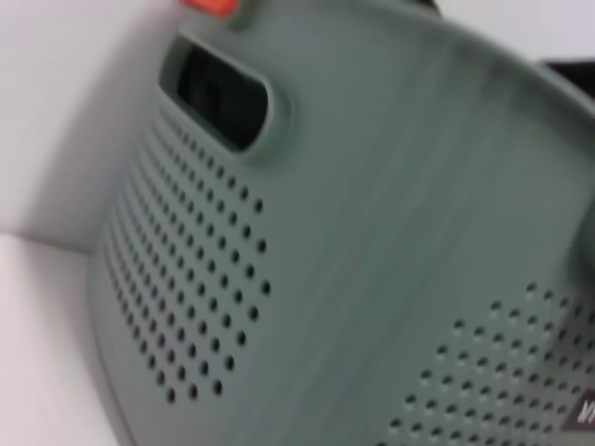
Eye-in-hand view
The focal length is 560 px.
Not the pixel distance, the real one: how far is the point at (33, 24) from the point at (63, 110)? 0.050 meters
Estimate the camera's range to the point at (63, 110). 0.337 meters
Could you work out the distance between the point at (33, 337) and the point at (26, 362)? 0.021 meters
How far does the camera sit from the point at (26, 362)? 0.272 meters
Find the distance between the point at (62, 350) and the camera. 0.292 meters
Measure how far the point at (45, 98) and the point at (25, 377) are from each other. 0.158 meters
